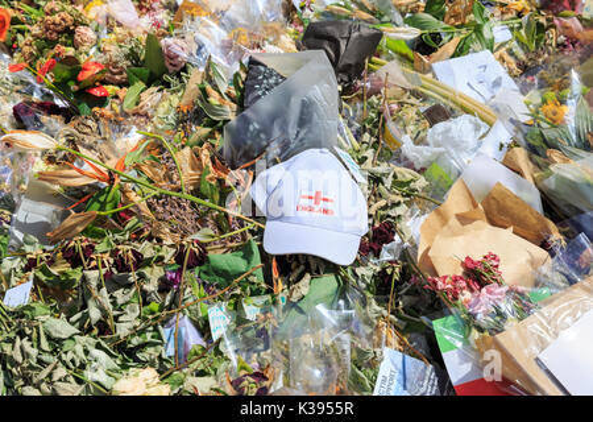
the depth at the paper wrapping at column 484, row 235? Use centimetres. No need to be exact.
99 centimetres.
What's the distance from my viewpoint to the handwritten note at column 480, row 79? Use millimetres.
1279 millimetres.
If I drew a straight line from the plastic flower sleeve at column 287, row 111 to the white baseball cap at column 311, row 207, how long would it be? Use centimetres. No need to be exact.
18 centimetres.
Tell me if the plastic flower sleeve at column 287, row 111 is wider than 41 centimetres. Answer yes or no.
No.
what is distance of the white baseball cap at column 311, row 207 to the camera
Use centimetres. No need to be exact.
101 centimetres.
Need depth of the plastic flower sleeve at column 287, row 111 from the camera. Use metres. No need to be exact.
1.06 metres.
